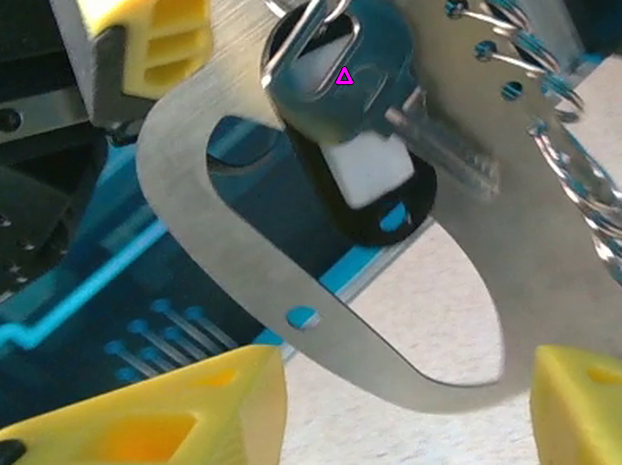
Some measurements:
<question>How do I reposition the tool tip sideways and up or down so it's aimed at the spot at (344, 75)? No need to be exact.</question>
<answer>left by 0.01 m and up by 0.03 m</answer>
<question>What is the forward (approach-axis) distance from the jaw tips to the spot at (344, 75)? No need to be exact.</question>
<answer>0.04 m</answer>
